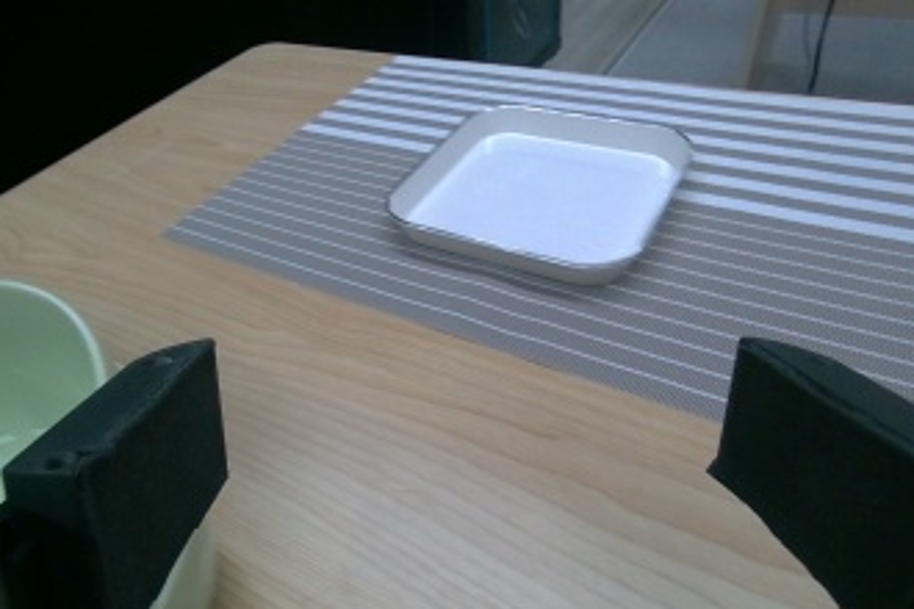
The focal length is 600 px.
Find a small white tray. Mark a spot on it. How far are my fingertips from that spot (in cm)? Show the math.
Where the fingertips would meet: pixel (470, 366), depth: about 11.2 cm
Small white tray: pixel (538, 192), depth: about 37.3 cm
Forward = object depth - fingertip depth = 37.3 - 11.2 = 26.1 cm
Right of the fingertips: about 6.3 cm
Down from the fingertips: about -9.3 cm
Straight-line distance = sqrt(forward^2 + right^2 + down^2) = sqrt(26.1^2 + 6.3^2 + (-9.3)^2) = 28.4 cm
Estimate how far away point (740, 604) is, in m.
0.197
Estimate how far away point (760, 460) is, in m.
0.082
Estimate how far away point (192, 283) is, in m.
0.357
